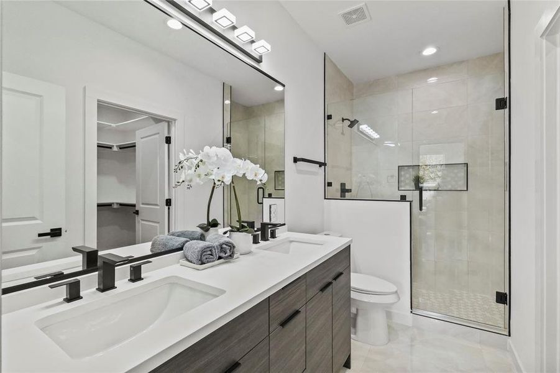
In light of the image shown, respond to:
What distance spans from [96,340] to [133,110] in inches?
32.0

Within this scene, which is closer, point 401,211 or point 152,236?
point 152,236

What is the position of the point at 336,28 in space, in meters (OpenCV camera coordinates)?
(0.50, -1.39, 2.46)

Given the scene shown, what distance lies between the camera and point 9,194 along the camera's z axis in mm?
796

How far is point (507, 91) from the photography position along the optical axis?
2094 millimetres

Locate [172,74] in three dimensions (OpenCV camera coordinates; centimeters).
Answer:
(-48, -50, 126)

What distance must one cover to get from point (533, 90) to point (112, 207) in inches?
84.4

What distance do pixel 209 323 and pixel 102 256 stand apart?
476mm

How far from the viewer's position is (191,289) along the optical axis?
1041 millimetres

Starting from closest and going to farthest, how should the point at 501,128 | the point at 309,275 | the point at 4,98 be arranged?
the point at 4,98, the point at 309,275, the point at 501,128

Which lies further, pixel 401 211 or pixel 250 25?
pixel 401 211

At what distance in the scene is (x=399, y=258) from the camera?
2475 millimetres

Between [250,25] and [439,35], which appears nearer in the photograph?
[250,25]

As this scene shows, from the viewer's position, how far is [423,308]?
254 cm

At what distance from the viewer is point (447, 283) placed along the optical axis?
2.63 m

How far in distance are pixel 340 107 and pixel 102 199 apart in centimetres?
244

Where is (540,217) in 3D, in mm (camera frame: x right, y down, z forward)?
(1320, 159, 1418)

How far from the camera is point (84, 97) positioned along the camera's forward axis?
3.19 ft

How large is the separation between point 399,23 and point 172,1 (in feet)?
6.41

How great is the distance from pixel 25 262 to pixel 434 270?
2965 mm

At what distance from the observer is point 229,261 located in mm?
1293

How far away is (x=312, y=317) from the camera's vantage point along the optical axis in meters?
1.31

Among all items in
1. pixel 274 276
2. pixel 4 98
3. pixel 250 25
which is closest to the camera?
pixel 4 98
